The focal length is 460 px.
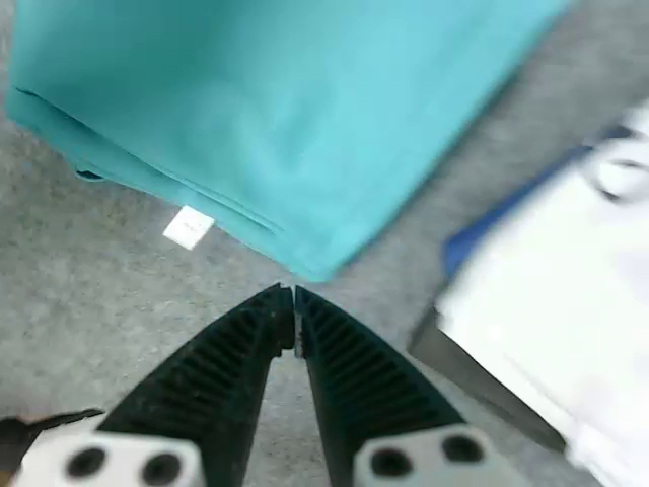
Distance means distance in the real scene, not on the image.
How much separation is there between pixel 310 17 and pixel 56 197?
0.143 meters

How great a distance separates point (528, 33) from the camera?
18.9cm

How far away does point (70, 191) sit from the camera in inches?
8.54

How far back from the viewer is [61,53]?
7.47 inches

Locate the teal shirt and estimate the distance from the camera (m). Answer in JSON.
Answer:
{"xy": [283, 91], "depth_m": 0.198}

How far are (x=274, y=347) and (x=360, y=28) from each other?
13.5 centimetres

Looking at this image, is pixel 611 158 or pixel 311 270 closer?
pixel 611 158

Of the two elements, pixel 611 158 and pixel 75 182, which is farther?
pixel 75 182

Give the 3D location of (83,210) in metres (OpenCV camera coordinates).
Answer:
(-0.112, -0.013, 0.221)

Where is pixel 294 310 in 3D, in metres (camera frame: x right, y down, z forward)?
(-0.007, 0.020, 0.129)

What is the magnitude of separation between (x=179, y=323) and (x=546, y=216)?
18.3 cm

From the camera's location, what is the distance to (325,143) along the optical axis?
0.207 meters

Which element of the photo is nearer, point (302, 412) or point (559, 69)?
point (559, 69)

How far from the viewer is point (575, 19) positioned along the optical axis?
0.187 metres

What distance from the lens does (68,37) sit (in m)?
0.187

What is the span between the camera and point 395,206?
0.719 feet

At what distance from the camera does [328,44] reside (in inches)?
7.51
